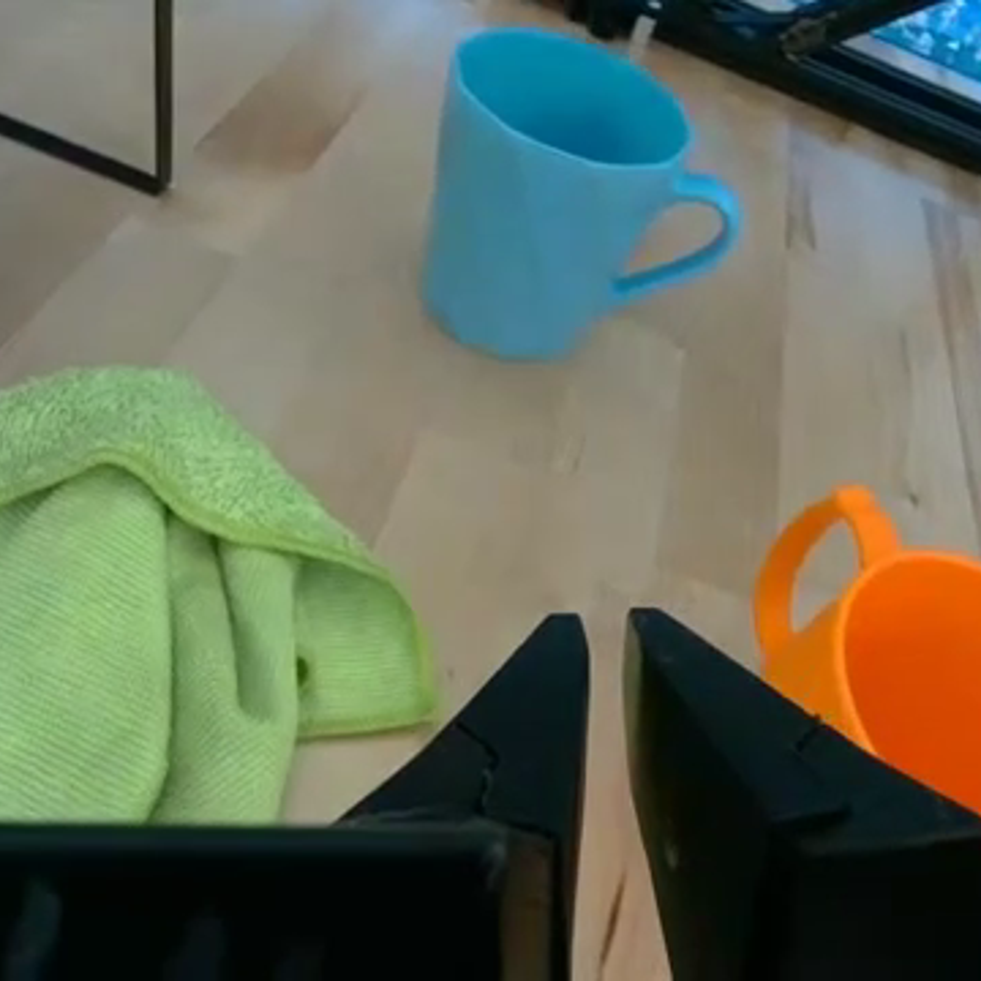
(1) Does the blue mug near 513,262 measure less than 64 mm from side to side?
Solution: No
